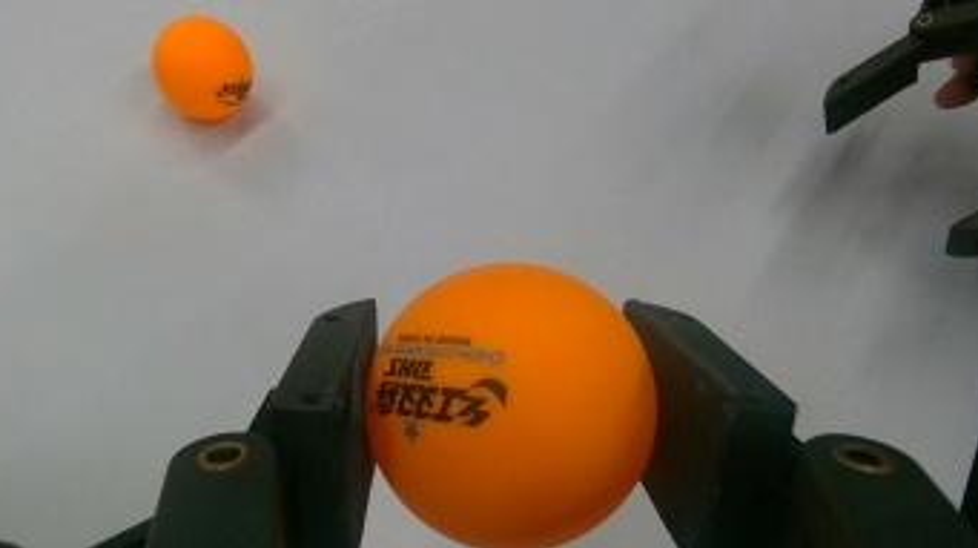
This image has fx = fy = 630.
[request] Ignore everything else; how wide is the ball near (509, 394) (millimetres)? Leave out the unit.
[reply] 41
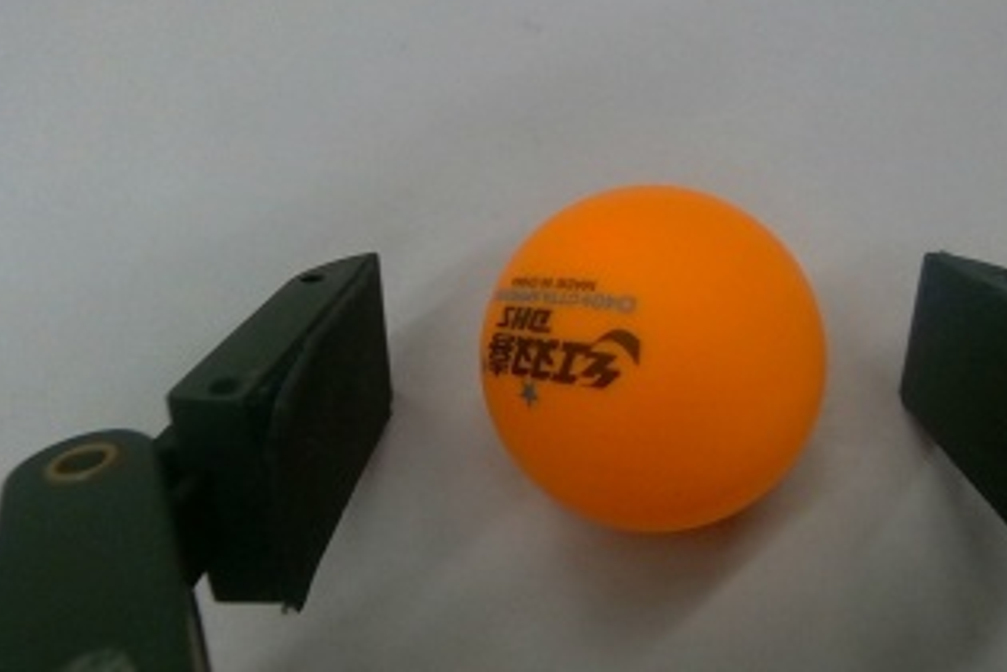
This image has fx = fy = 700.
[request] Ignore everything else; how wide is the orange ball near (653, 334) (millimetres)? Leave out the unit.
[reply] 36
